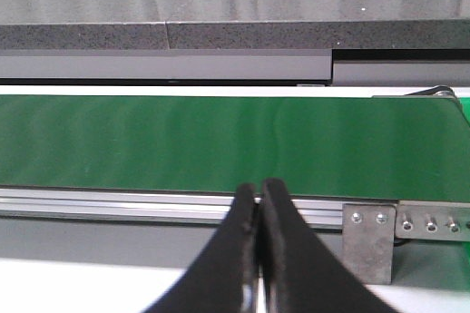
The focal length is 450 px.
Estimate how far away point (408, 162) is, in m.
0.330
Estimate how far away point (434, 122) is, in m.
0.383
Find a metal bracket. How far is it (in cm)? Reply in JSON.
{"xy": [368, 222], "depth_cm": 29.8}
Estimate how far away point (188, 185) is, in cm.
32.0
